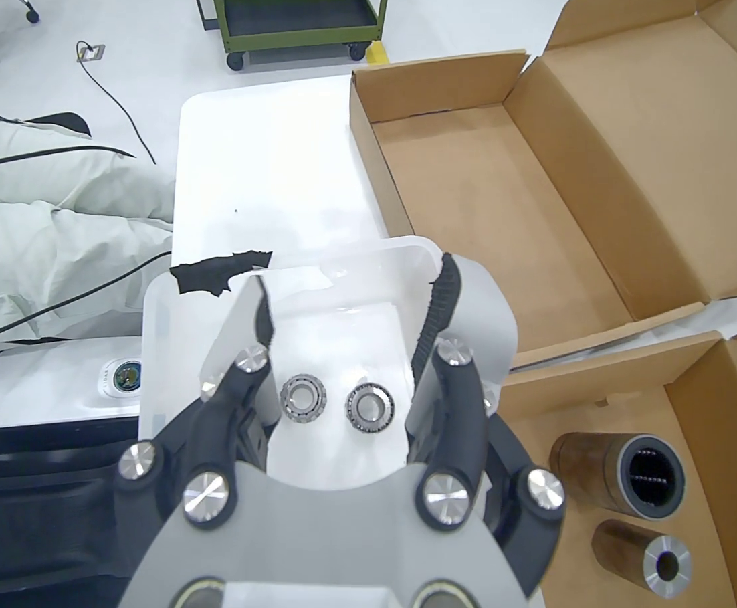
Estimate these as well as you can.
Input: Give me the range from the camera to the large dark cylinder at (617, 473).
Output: It's 199 mm away.
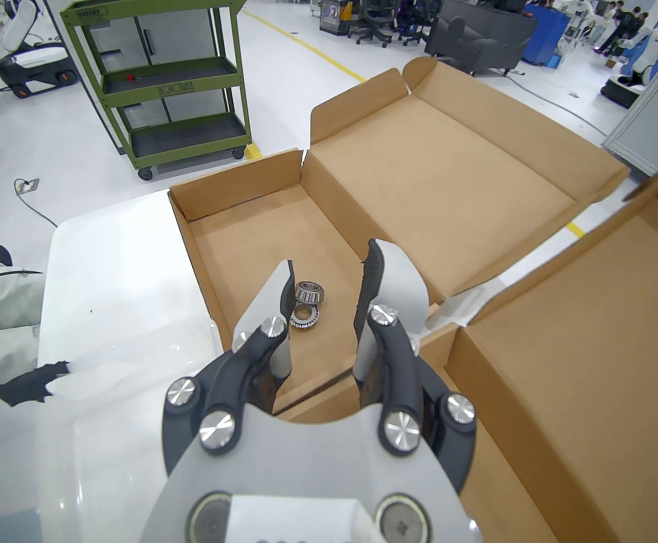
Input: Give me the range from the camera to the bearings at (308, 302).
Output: It's 286 mm away.
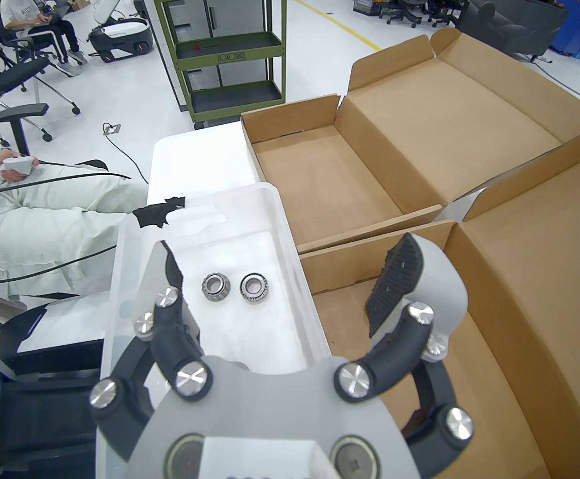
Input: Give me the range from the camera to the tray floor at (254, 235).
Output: It's 344 mm away.
